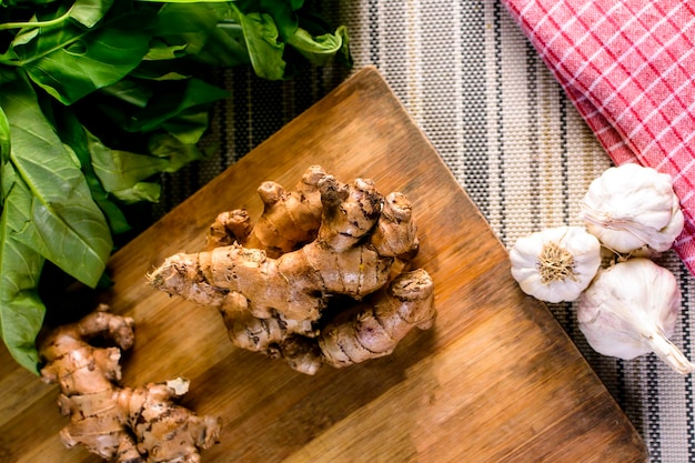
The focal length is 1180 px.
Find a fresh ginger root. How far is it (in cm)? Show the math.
Pixel: (311, 271)
Edge pixels: (149, 278), (424, 271)
Apparent size = √((424 - 149)² + (278 - 271)²) = 275 px
True size ≈ 15.0 cm
Depth = focal length · true size / apparent size = 1180 · 15.0 / 275 = 64.4 cm
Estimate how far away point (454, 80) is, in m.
0.711
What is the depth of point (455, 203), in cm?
68.0
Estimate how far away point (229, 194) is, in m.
0.698
